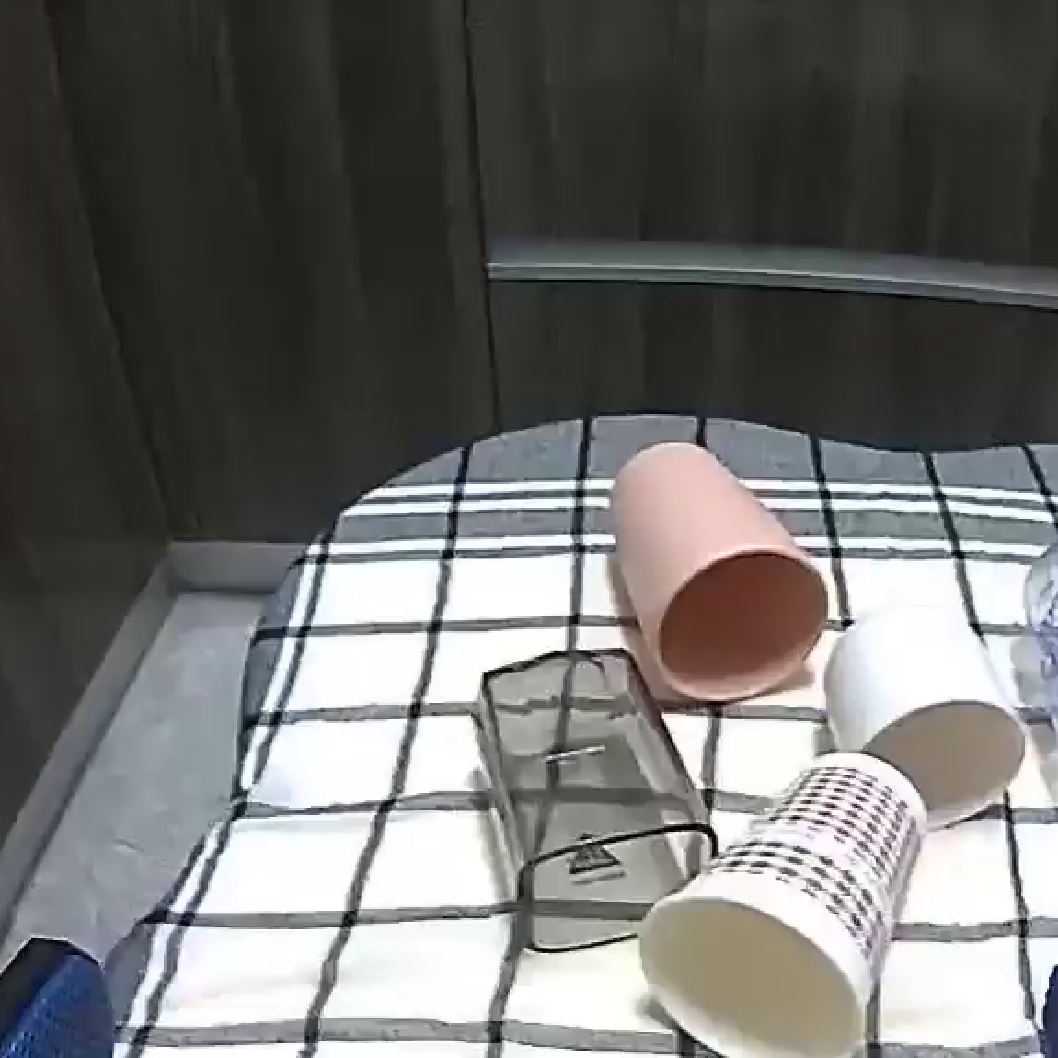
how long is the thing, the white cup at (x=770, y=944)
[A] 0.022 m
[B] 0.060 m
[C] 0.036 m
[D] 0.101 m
[D] 0.101 m
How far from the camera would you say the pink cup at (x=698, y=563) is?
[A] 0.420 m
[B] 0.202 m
[A] 0.420 m
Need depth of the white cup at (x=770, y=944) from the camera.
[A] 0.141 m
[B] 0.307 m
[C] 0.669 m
[B] 0.307 m
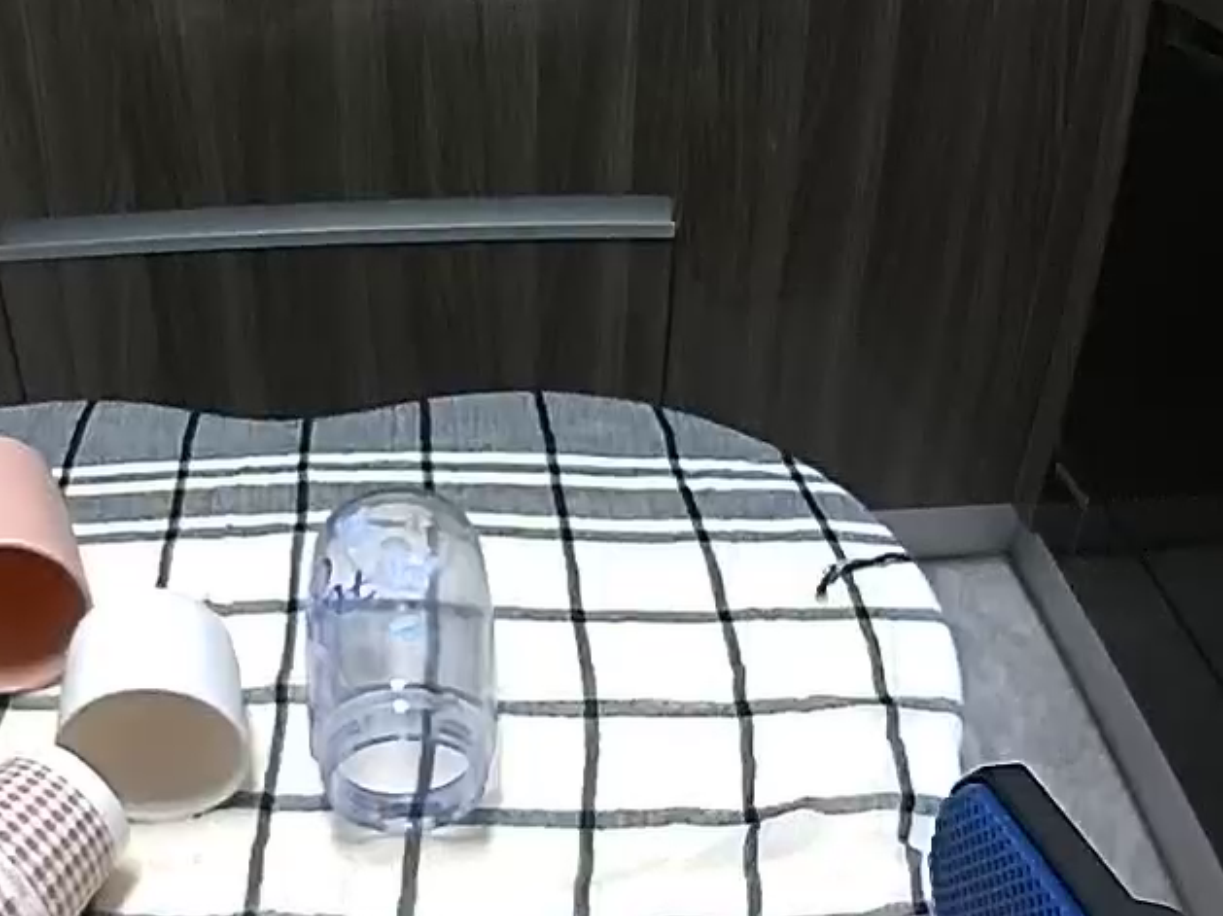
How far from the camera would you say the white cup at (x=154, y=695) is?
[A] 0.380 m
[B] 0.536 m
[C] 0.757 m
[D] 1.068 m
[A] 0.380 m
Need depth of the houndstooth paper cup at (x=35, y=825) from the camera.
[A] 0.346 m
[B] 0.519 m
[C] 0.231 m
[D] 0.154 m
[A] 0.346 m
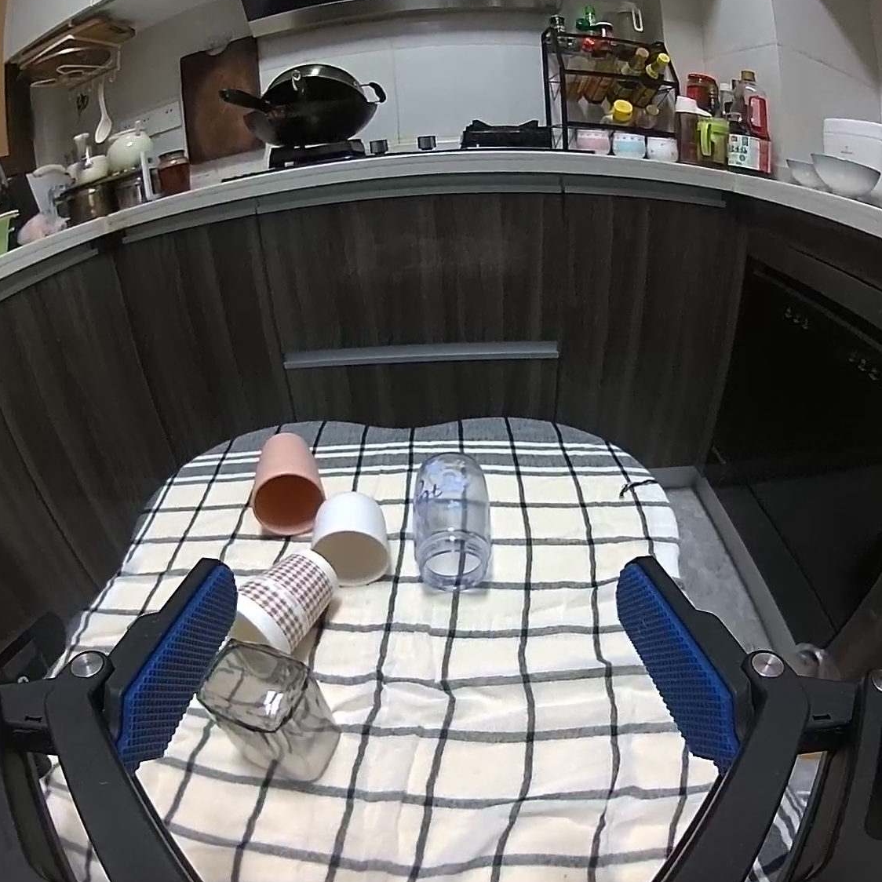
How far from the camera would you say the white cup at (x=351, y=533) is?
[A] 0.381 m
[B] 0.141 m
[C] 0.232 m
[A] 0.381 m
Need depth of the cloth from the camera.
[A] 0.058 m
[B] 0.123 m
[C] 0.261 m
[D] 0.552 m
[C] 0.261 m
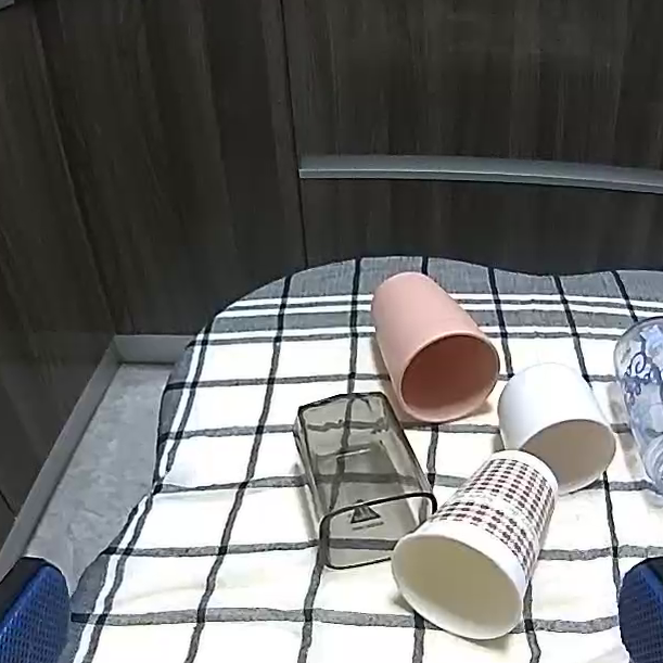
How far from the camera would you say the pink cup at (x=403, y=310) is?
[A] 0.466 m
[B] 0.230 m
[A] 0.466 m
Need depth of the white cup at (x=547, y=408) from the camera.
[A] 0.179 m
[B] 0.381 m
[B] 0.381 m
